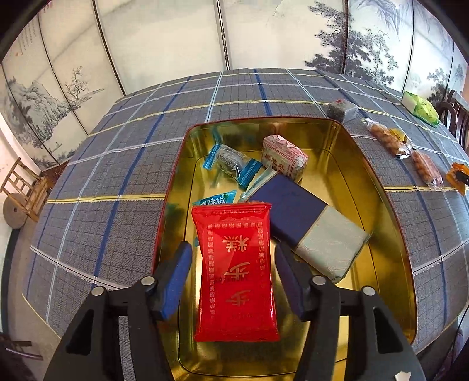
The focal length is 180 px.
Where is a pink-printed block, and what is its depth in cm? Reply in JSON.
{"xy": [284, 155], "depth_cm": 16.9}
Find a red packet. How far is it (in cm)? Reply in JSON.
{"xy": [234, 272], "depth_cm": 11.6}
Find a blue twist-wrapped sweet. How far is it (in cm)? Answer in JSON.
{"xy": [231, 163], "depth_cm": 18.3}
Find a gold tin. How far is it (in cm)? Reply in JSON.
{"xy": [387, 207], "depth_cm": 10.7}
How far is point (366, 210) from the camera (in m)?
0.138
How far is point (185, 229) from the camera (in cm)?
16.5
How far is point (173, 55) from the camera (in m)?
0.519
